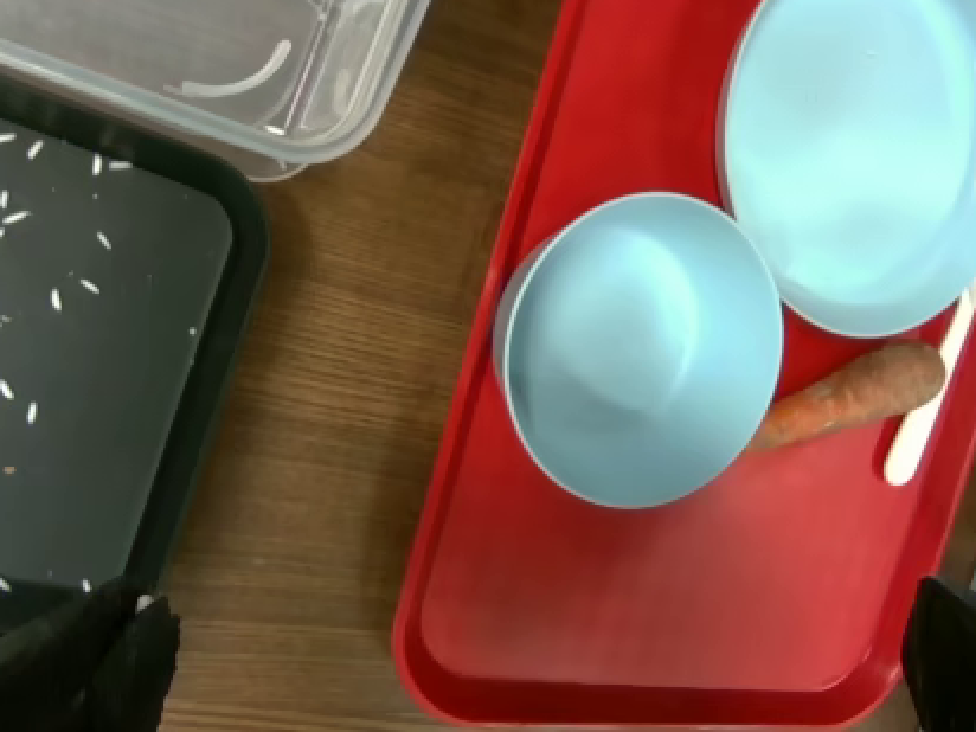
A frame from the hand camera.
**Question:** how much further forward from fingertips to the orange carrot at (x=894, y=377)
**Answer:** 24.8cm.

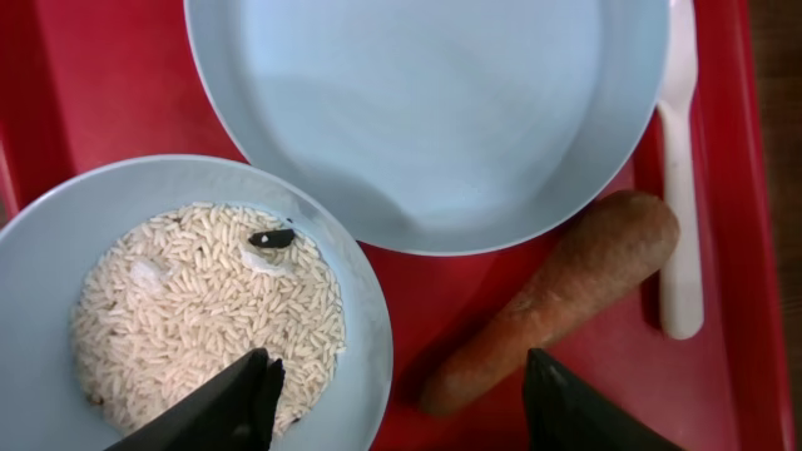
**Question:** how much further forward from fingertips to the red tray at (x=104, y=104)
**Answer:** 8.5cm.

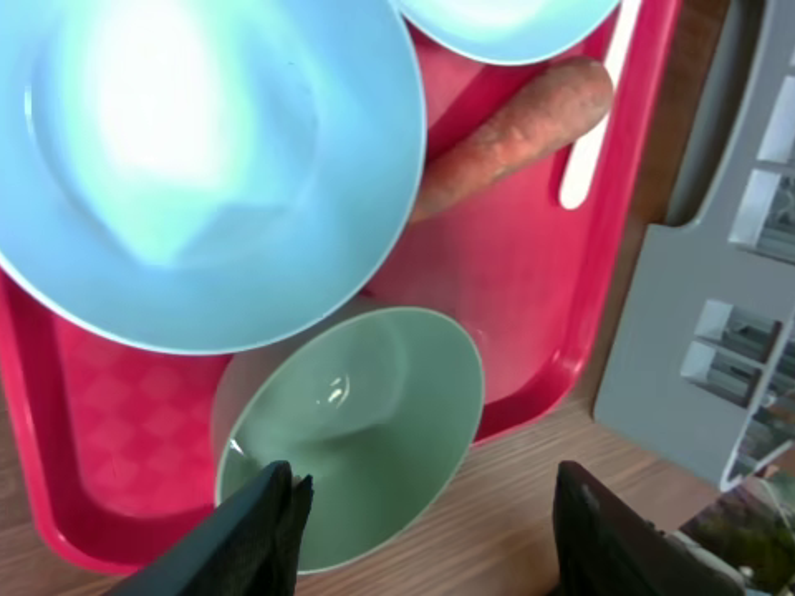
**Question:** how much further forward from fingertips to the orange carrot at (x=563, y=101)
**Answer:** 17.3cm.

